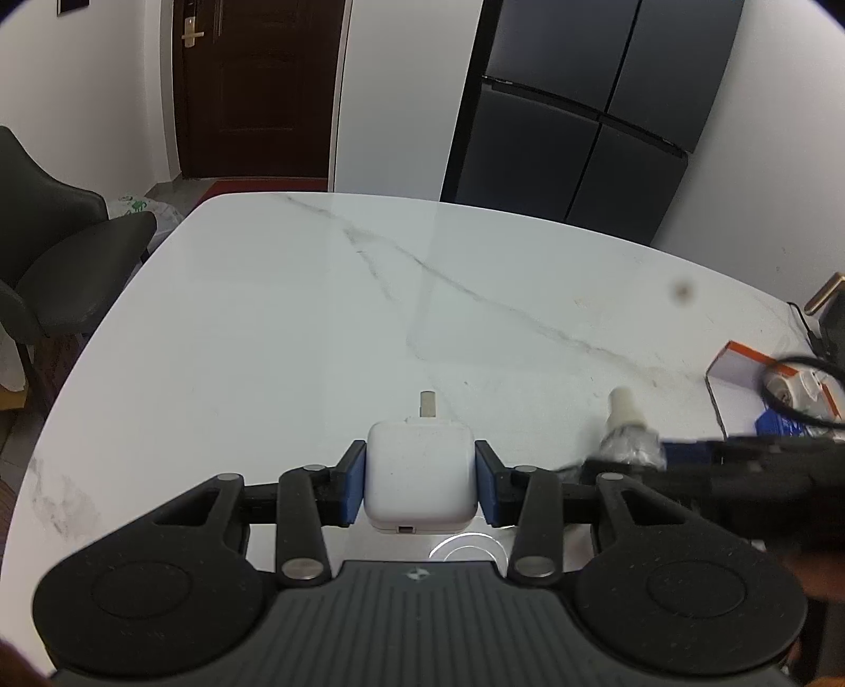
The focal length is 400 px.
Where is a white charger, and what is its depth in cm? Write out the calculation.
Location: (421, 461)
Opposite edges: (366, 462), (474, 462)
Size in the image = 474 - 366 = 108 px
Real size ≈ 3.8 cm
Depth = focal length · real size / size in the image = 400 · 3.8 / 108 = 14.1 cm
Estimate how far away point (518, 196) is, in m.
1.220
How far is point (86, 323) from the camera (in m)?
0.611
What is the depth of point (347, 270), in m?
0.350
